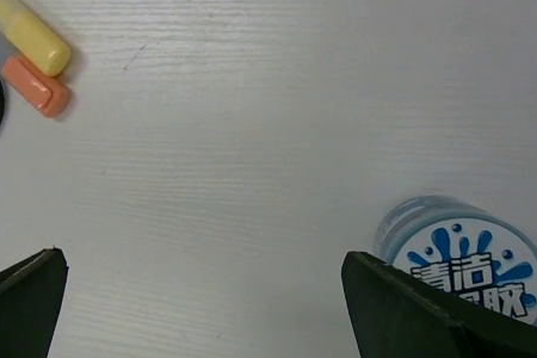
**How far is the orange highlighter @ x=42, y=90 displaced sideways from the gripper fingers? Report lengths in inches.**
Left by 4.1 in

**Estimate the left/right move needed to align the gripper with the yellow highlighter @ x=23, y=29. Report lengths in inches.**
Left by 4.6 in

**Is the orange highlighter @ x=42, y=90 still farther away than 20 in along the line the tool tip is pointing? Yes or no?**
No

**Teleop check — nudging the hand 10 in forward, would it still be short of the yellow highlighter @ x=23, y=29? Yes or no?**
No

